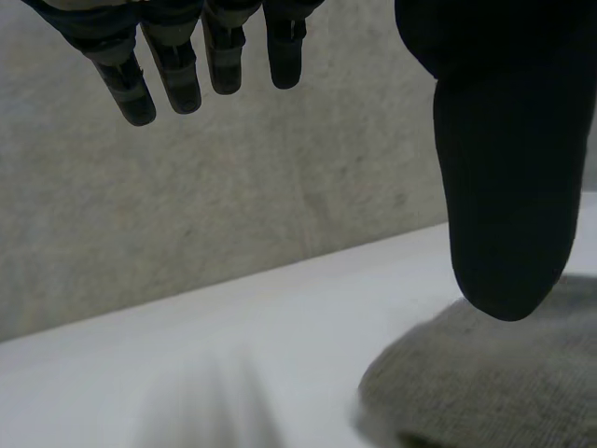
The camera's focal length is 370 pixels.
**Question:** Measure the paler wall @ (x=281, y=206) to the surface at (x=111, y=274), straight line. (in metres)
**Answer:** 0.310 metres.

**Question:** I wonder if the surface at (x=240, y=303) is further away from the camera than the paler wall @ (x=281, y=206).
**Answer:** No.

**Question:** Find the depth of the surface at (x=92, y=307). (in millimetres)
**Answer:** 597 millimetres.

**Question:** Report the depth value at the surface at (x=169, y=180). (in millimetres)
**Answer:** 615 millimetres.

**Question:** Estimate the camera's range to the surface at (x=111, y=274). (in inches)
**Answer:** 23.7 inches.

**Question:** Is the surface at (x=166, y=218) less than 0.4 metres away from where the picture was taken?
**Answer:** No.

